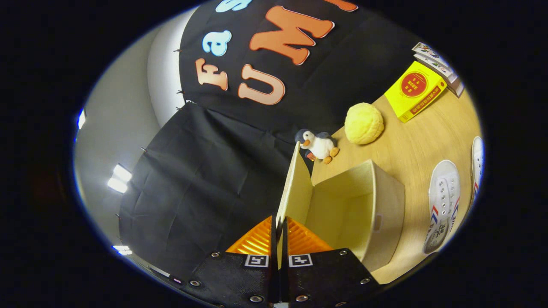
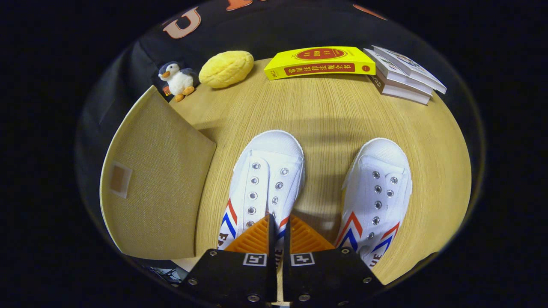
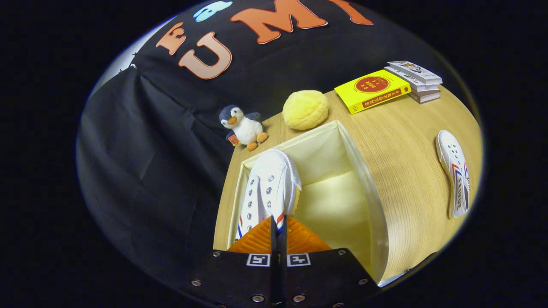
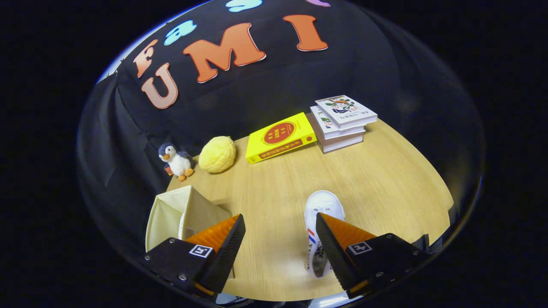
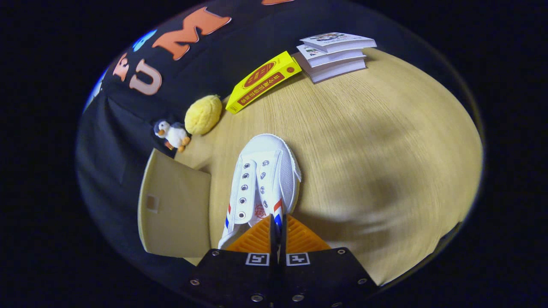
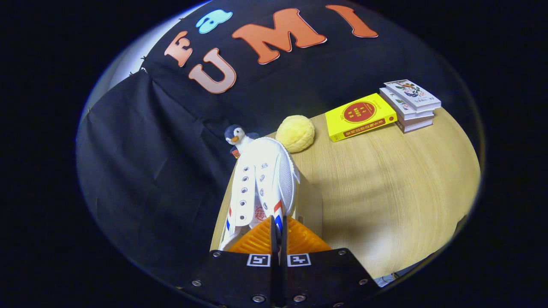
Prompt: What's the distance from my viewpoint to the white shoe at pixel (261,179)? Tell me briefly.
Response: It's 16.5 cm away.

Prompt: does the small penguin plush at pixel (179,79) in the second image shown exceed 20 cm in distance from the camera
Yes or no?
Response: yes

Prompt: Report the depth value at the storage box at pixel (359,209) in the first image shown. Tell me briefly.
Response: Its depth is about 34.2 cm.

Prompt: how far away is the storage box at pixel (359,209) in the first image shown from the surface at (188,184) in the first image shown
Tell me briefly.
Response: roughly 101.5 cm

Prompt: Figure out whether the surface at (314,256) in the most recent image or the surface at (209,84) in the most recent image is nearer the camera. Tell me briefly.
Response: The surface at (314,256) in the most recent image is nearer the lens.

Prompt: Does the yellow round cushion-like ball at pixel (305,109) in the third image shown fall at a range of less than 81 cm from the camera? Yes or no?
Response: yes

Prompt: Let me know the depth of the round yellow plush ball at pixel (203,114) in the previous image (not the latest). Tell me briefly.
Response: Somewhere near 40.7 cm.

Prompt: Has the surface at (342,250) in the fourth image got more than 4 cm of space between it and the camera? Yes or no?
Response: yes

